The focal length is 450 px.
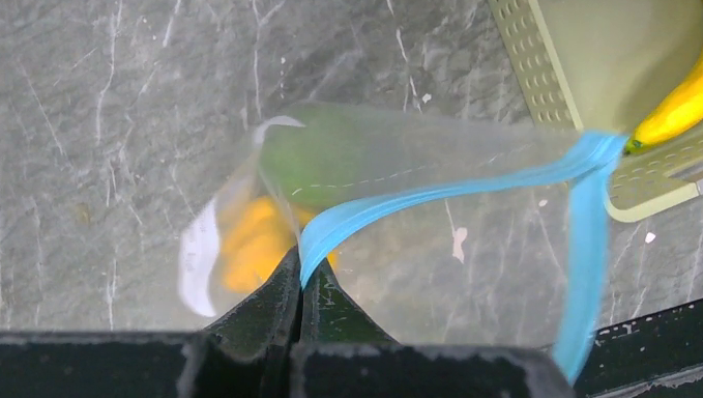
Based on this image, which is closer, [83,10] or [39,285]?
[83,10]

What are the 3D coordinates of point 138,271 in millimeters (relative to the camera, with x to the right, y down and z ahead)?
(-196, 66, 398)

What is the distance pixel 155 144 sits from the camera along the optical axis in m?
0.384

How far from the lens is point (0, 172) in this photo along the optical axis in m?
0.378

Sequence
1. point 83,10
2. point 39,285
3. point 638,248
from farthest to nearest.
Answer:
point 638,248
point 39,285
point 83,10

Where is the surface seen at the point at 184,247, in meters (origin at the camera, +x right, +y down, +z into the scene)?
(-0.152, 0.044, 0.397)

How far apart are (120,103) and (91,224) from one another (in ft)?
0.368

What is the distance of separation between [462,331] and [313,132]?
0.757ft

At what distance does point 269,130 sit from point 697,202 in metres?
0.393

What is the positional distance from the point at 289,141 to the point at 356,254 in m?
0.118

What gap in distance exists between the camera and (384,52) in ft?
1.268

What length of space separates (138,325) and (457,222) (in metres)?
0.310

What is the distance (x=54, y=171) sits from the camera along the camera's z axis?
38.1 centimetres

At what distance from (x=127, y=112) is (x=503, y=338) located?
0.400 metres

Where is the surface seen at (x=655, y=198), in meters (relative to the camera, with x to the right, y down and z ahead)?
(0.218, 0.000, 0.330)

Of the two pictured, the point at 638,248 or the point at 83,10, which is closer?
the point at 83,10

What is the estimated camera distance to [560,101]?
1.098ft

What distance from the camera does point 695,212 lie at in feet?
1.387

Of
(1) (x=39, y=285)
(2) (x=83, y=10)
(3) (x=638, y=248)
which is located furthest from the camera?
(3) (x=638, y=248)

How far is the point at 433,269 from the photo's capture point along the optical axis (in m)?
0.414

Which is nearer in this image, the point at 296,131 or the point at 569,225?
the point at 296,131

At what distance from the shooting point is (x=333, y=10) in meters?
0.380

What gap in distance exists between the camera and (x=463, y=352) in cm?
3.4
